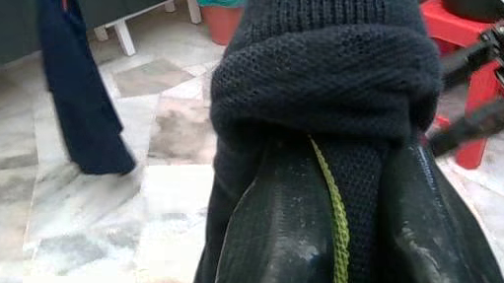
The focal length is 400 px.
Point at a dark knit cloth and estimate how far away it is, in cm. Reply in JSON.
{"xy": [331, 60], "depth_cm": 6.6}
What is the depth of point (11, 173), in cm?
127.6
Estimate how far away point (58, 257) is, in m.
1.034
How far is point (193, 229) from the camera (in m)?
1.084
